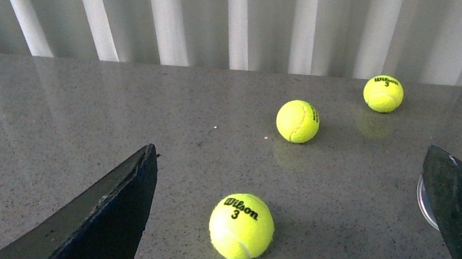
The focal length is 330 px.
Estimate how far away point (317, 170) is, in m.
0.468
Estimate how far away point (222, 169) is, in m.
0.460
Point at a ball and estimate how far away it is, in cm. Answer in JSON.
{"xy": [240, 223], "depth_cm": 32.4}
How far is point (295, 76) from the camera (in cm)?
70.8
